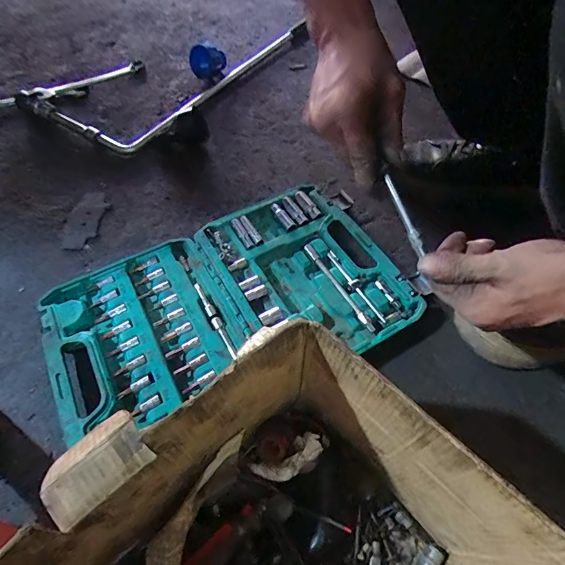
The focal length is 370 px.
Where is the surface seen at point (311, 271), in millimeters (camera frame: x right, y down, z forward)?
(37, -14, 469)

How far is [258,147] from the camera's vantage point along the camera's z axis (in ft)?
2.11

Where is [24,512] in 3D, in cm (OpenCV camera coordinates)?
(-23.1, 20.5, 33.0)

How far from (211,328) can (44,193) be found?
383 millimetres

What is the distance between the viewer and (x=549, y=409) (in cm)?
38.9

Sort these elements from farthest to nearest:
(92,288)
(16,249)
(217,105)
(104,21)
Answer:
(104,21)
(217,105)
(16,249)
(92,288)

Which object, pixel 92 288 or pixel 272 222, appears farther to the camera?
pixel 272 222

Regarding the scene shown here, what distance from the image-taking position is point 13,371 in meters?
0.41

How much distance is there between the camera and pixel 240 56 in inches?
31.62

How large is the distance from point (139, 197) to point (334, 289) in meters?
0.34

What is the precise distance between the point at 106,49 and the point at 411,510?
0.97 metres

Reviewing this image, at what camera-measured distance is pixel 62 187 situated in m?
0.58

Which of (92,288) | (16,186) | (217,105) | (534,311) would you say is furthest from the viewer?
(217,105)

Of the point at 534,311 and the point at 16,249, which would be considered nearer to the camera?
the point at 534,311

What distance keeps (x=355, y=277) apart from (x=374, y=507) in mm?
239

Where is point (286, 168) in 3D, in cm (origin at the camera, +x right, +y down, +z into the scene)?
(0.7, -18.6, 60.5)

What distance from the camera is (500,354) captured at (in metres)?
0.40

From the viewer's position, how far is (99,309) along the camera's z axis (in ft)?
1.45

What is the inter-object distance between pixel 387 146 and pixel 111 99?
0.64 m

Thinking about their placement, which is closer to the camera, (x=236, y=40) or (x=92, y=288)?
(x=92, y=288)

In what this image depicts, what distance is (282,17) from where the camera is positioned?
936 mm

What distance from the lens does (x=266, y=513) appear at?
0.30m

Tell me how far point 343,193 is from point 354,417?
36.4 centimetres
